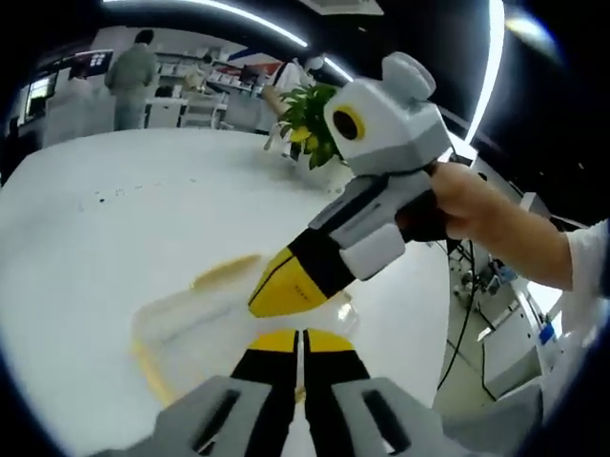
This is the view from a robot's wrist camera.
1. Measure how far the food container at (x=214, y=319) and the spot at pixel (x=461, y=149) are from each other. I need it in cm. Roughly is fine. Digits only.
514
2. Depth estimate for the spot at pixel (x=296, y=104), please. I need it in cm. Roughly is fine. Digits only.
52
3. Is the camera more than 32 centimeters away from the food container at (x=214, y=319)? (yes/no)
no
4. What's the distance between the spot at pixel (x=223, y=340) and the spot at pixel (x=439, y=250) (cm)? Roughly is fine. Digits only.
84
5. How much farther away does the spot at pixel (x=461, y=149) sit than the spot at pixel (x=274, y=180) (cm)? Roughly is fine. Digits only.
255
6. what is distance of the spot at pixel (x=223, y=340) to the camera
I need it in cm. Roughly is fine. Digits only.
17
